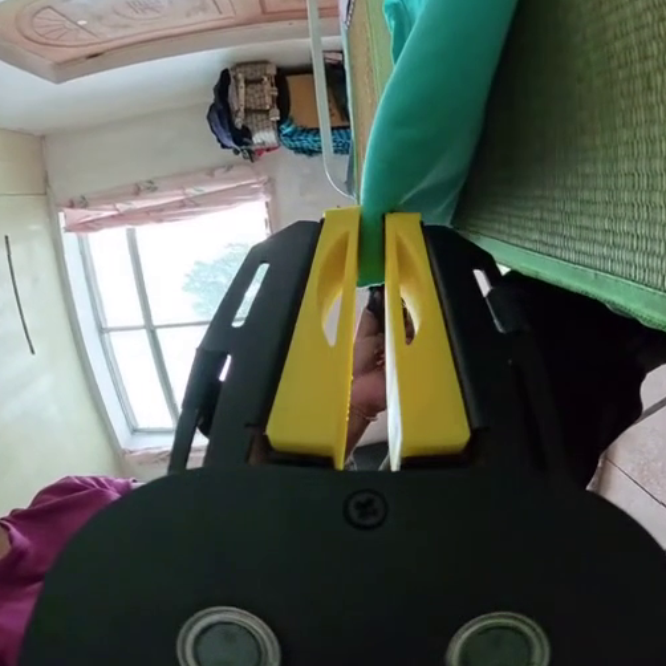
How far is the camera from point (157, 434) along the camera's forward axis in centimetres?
511.1

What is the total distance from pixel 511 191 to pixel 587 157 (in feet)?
0.343

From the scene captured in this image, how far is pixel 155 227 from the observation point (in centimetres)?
397.5

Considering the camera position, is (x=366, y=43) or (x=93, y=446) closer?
(x=366, y=43)

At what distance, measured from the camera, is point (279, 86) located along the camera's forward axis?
253.4 cm

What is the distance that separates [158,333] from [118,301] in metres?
0.649

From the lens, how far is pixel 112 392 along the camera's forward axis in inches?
186.79

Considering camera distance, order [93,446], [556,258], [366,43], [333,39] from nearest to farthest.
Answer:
[556,258] < [366,43] < [333,39] < [93,446]

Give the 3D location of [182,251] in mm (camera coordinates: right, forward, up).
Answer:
(-1773, 4107, 868)

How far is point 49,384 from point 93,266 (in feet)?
5.034

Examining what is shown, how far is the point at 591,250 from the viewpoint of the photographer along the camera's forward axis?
20.6cm

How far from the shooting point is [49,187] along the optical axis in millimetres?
3441

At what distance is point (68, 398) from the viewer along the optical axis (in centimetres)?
400.8

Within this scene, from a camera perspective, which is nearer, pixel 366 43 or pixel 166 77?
pixel 366 43

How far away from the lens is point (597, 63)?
0.482 feet

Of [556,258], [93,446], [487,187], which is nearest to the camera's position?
[556,258]

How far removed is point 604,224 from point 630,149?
0.053 metres

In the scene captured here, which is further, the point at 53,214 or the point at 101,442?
the point at 101,442

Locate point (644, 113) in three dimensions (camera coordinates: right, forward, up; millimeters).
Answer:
(169, 130, 106)

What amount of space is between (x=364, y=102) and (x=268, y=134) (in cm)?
212.8

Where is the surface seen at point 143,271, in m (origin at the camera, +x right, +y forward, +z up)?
(-2.315, 4.223, 0.631)

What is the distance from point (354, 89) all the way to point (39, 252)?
166.34 inches

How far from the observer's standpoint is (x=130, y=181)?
3.488 metres
